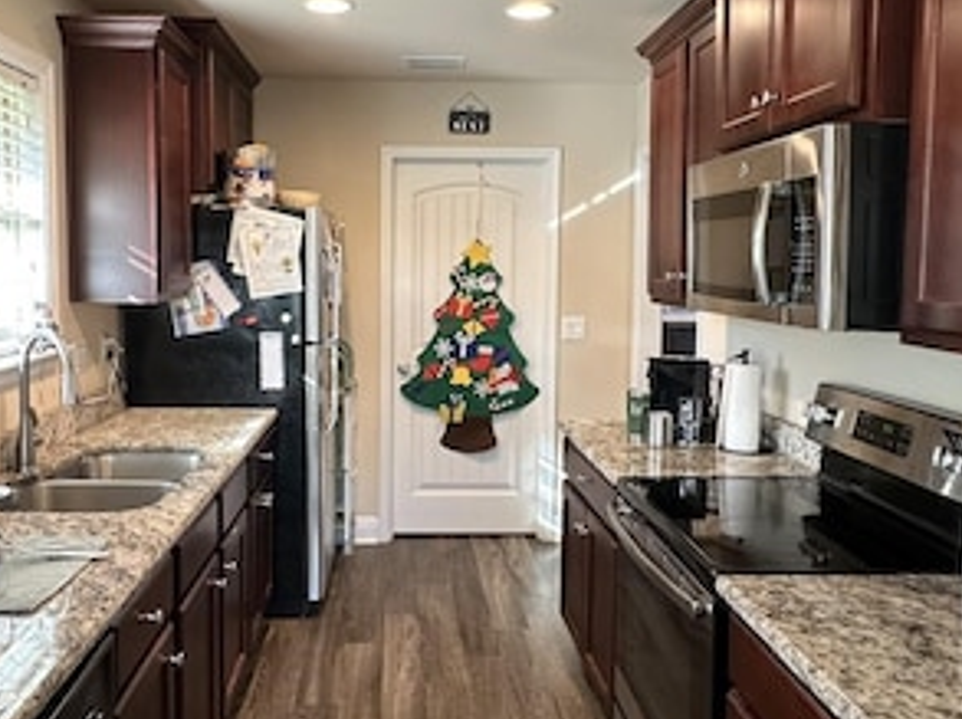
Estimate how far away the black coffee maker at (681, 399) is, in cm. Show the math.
Opposite edges: (681, 356), (681, 444)
Real size ≈ 30.3 cm
Size in the image = 444 - 356 = 88 px
Focal length ≈ 900 px
Distance from the camera = focal length · real size / size in the image = 900 · 30.3 / 88 = 309.9 cm
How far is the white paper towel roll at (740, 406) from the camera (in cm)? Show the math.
Opposite edges: (740, 356), (739, 455)
Real size ≈ 31.8 cm
Size in the image = √((740 - 739)² + (455 - 356)²) = 99 px
Distance from the camera = focal length · real size / size in the image = 900 · 31.8 / 99 = 289.1 cm
